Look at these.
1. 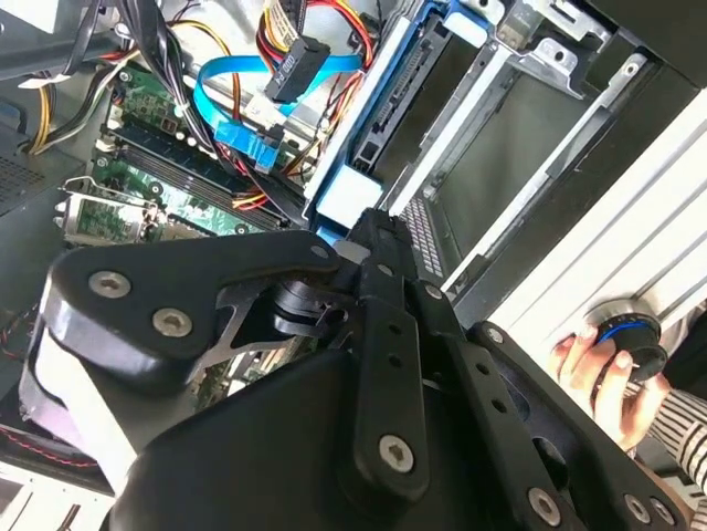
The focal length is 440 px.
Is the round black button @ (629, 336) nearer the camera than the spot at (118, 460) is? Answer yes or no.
no

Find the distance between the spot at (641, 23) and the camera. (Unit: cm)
14.5 centimeters

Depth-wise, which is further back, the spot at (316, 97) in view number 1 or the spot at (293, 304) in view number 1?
the spot at (316, 97) in view number 1

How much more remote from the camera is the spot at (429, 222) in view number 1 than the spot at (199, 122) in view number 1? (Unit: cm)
4.7 centimeters

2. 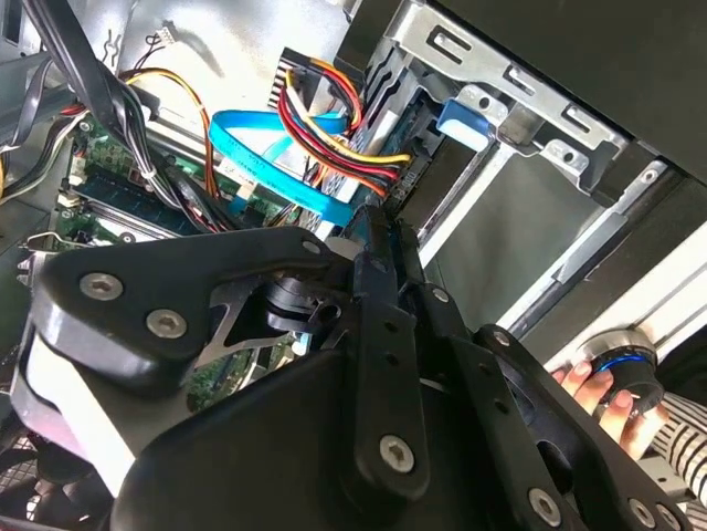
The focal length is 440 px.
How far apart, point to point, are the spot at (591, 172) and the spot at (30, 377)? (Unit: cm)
15.9 centimeters

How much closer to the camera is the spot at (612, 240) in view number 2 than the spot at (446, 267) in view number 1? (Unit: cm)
11.6 centimeters

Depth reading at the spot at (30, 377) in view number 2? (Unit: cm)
7.2 centimeters

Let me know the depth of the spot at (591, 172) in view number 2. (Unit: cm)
14.5 centimeters

